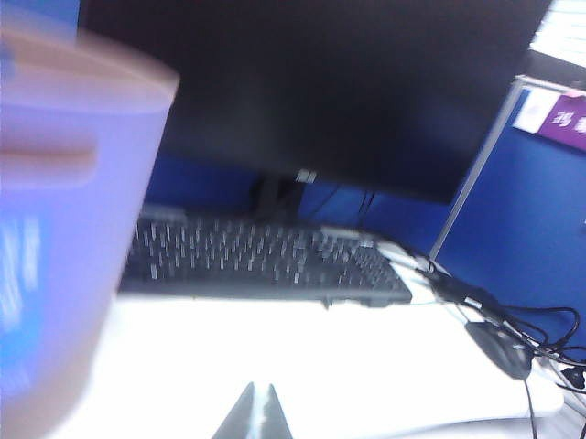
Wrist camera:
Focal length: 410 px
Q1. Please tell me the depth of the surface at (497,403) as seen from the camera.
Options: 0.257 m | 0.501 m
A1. 0.501 m

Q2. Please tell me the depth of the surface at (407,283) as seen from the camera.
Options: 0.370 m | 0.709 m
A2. 0.709 m

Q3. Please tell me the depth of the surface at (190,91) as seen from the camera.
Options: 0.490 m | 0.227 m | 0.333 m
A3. 0.490 m

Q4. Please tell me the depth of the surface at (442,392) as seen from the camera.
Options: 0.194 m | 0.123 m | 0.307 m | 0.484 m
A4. 0.484 m

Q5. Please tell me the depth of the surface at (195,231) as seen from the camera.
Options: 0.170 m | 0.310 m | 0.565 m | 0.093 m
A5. 0.565 m

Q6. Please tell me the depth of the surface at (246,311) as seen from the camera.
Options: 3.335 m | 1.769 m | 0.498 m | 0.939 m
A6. 0.498 m

